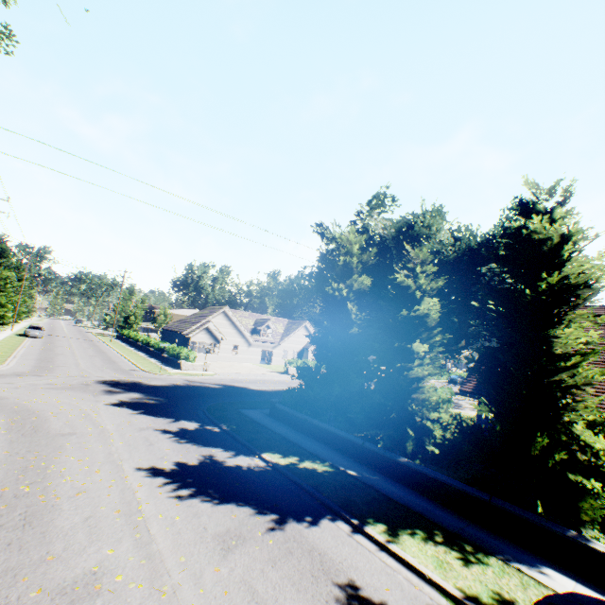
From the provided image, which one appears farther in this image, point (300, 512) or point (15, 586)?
point (300, 512)

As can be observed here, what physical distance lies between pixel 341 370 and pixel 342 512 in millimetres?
7577

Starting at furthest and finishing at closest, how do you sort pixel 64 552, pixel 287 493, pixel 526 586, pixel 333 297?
pixel 333 297, pixel 287 493, pixel 526 586, pixel 64 552

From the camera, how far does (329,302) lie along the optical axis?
16.1m

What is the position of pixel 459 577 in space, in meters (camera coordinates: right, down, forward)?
(3.27, 5.71, 6.29)

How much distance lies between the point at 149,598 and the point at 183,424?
933 cm

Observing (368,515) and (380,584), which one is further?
(368,515)

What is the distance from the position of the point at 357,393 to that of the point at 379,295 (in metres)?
7.19

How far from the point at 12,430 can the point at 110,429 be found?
3.00 m

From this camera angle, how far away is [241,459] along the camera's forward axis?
35.7 ft

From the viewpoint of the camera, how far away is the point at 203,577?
556 centimetres

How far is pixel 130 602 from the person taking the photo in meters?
4.88

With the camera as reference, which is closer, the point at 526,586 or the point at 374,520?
the point at 526,586

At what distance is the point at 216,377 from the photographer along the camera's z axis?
28.0m

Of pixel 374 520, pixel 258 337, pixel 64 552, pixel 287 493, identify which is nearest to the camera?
pixel 64 552

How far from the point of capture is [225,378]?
2814 centimetres

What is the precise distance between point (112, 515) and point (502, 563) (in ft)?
29.5

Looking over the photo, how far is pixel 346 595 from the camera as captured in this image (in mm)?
5590

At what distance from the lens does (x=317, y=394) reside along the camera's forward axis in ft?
47.0

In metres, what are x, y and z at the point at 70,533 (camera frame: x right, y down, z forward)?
(-4.76, 4.74, 6.20)

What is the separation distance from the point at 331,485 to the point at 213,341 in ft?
110

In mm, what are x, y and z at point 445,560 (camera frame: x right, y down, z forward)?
(3199, 5755, 6758)

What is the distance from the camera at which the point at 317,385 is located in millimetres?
15773
